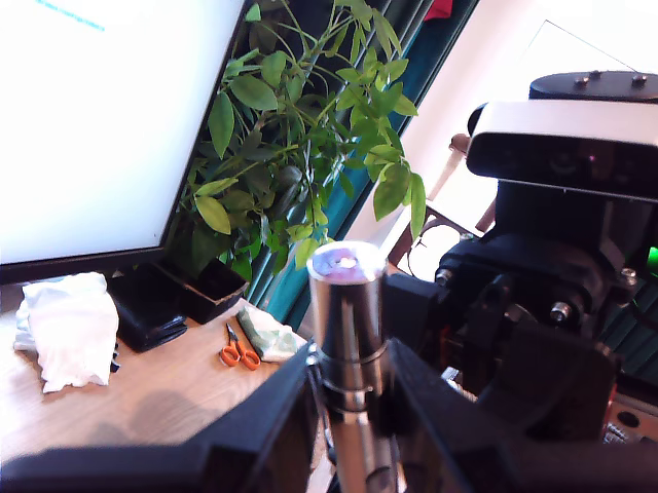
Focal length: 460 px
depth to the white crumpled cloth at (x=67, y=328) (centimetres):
44.8
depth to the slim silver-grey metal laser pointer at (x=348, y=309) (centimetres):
9.1
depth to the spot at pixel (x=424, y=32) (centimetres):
204.7
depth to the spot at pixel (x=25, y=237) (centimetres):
33.7
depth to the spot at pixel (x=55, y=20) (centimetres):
28.1
